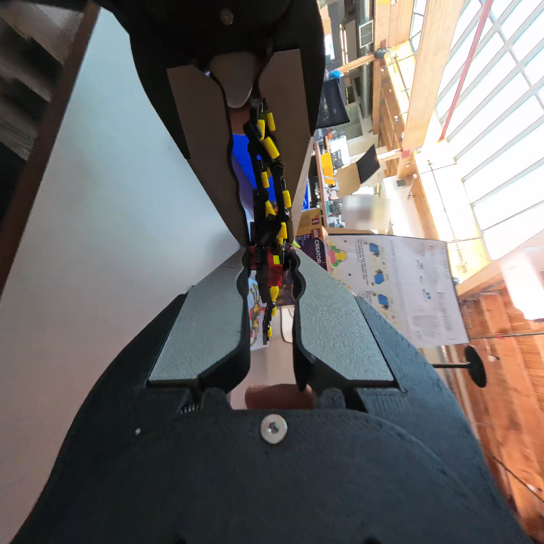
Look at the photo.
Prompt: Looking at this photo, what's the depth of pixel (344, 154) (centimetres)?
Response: 470

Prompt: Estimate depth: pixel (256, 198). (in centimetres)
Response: 12

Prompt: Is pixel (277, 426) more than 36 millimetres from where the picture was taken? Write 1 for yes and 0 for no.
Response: 1

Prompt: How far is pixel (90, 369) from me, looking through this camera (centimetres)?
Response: 17

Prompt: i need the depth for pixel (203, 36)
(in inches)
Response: 4

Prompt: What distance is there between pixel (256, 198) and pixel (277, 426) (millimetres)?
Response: 104

